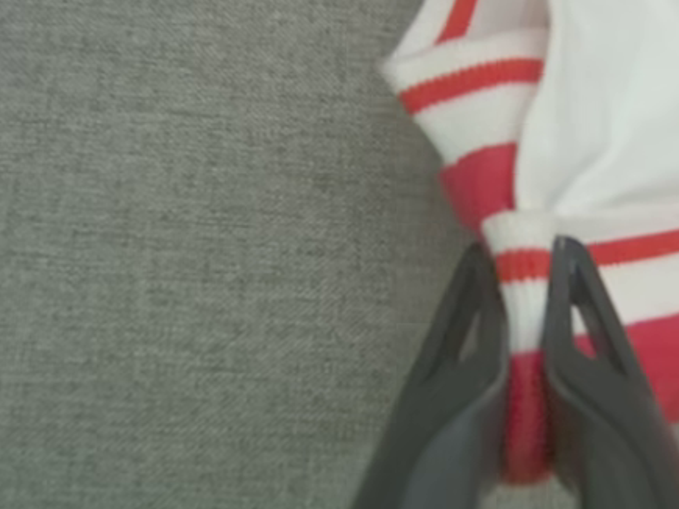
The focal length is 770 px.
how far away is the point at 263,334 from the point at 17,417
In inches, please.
1.6 inches.
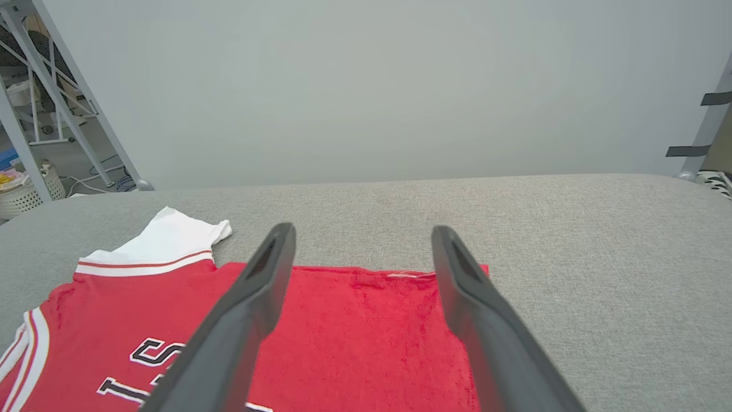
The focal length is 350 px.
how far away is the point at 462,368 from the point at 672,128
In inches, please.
23.9 inches.
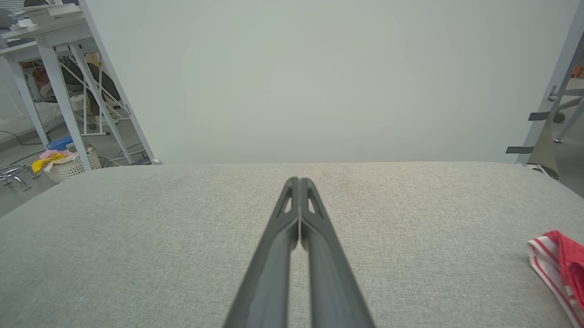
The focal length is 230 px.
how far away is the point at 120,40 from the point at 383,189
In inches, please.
31.9 inches.
